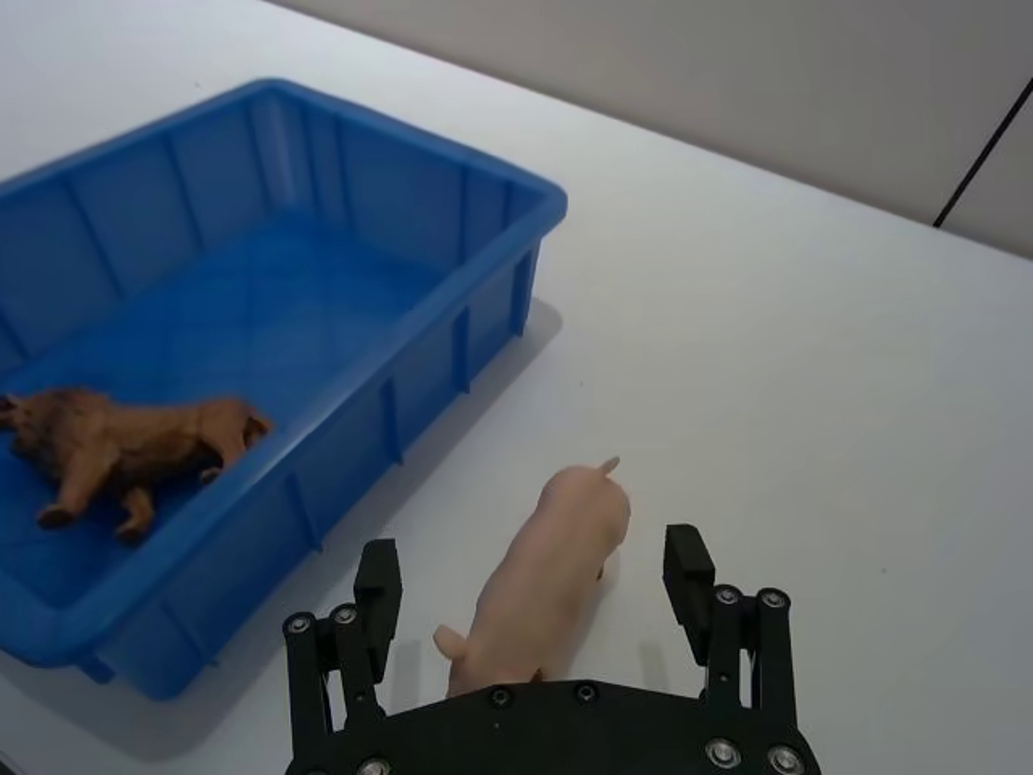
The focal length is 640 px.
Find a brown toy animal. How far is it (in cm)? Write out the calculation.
Pixel: (121, 444)
Edges: (127, 541), (136, 406)
Apparent size = √((136 − 127)² + (541 − 406)²) = 135 px
True size ≈ 4.6 cm
Depth = focal length × true size / apparent size = 640 × 4.6 / 135 = 21.8 cm
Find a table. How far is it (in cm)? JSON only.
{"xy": [840, 323], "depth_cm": 34.5}
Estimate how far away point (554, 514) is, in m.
0.19
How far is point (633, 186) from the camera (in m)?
0.43
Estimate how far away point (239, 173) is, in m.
0.32
